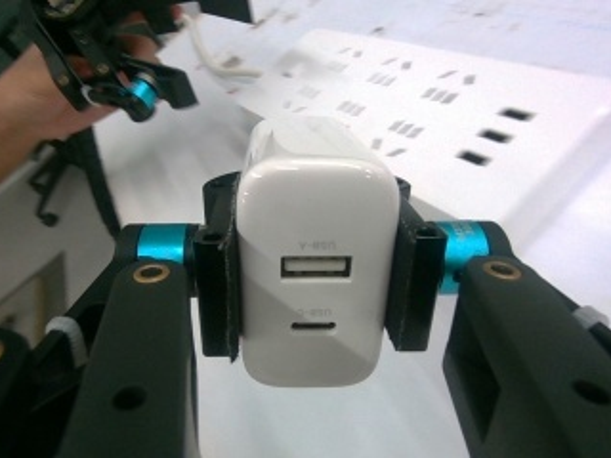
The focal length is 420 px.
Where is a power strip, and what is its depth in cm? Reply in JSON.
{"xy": [476, 123], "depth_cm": 18.8}
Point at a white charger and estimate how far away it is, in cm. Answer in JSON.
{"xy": [317, 187], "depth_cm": 8.3}
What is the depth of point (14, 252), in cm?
200.0
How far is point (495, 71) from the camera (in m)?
0.20
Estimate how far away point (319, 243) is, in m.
0.09
